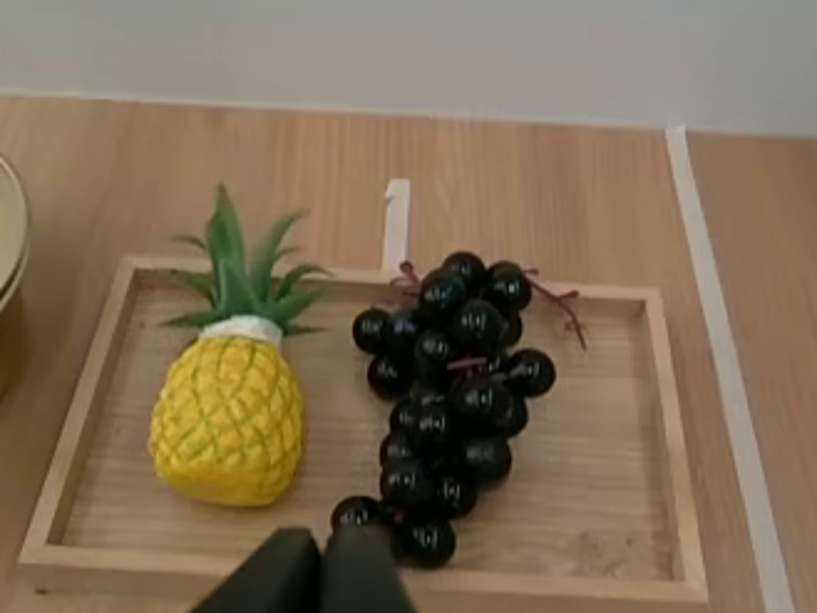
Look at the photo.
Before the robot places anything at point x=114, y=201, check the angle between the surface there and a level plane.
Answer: About 0 degrees.
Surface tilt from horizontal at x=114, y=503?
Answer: About 1 degree.
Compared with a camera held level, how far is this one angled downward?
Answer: About 50 degrees.
